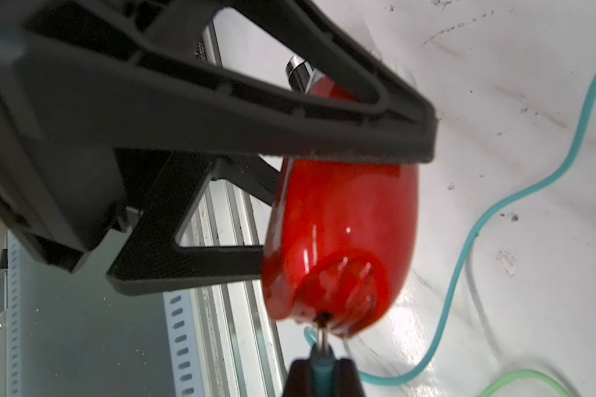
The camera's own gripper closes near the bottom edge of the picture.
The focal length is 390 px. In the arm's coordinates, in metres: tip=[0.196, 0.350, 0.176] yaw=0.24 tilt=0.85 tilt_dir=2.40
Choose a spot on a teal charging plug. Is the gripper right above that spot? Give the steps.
Teal charging plug: pixel (321, 393)
Where the gripper would land: (472, 311)
Offset right in the picture ≈ 0.006 m (measured parallel to the ground, though from here the point appears left of the landing spot)
Offset up in the picture ≈ 0.003 m
Picture right, in the arm's axes = (cos(yaw), sin(yaw)) = (cos(0.24), sin(0.24)) = (0.971, 0.238)
Picture up, in the arm's axes = (-sin(yaw), cos(yaw)) = (-0.238, 0.971)
Move = offset right · picture right + offset up · picture up = 0.006 · (0.971, 0.238) + 0.003 · (-0.238, 0.971) = (0.005, 0.004) m
New position = tip + move = (0.196, 0.350) + (0.005, 0.004) = (0.201, 0.354) m
Length of the move = √(0.005² + 0.004²) = 0.006 m
Lined up (within 0.02 m)? 0.006 < 0.02, so yes
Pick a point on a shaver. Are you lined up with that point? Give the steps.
Shaver: pixel (343, 219)
Where the gripper would land: (472, 311)
Offset right in the picture ≈ 0.011 m (measured parallel to the ground, though from here the point appears left of the landing spot)
Offset up in the picture ≈ 0.037 m
Picture right, in the arm's axes = (cos(yaw), sin(yaw)) = (cos(0.24), sin(0.24)) = (0.971, 0.238)
Picture up, in the arm's axes = (-sin(yaw), cos(yaw)) = (-0.238, 0.971)
Move = offset right · picture right + offset up · picture up = 0.011 · (0.971, 0.238) + 0.037 · (-0.238, 0.971) = (0.002, 0.039) m
New position = tip + move = (0.196, 0.350) + (0.002, 0.039) = (0.198, 0.389) m
Length of the move = √(0.002² + 0.039²) = 0.039 m
Lined up (within 0.02 m)? 0.039 ≥ 0.02, so no
